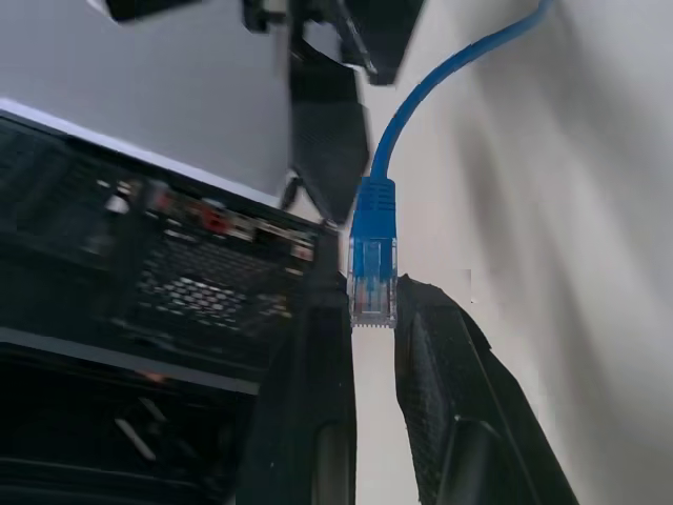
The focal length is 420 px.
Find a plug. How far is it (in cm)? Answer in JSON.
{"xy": [372, 255], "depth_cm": 8.8}
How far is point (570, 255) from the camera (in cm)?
14.5
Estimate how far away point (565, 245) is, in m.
0.148
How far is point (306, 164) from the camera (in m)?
0.125
